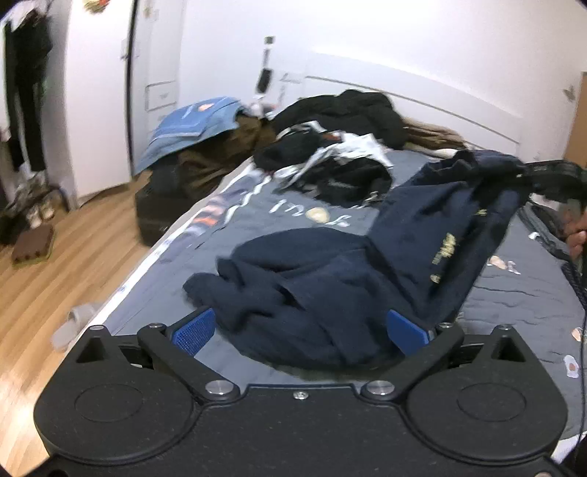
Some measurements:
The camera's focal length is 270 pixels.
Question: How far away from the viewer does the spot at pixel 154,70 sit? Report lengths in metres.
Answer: 1.54 meters

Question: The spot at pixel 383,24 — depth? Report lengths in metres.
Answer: 1.37 meters

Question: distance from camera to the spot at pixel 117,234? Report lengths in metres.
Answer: 1.19 meters

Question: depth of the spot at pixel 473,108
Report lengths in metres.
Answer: 1.50 meters

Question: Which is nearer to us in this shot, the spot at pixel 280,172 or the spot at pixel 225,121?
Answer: The spot at pixel 280,172

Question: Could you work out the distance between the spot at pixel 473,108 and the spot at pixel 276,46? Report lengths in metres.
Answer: 1.49 meters

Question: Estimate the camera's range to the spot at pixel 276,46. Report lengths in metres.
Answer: 1.62 meters

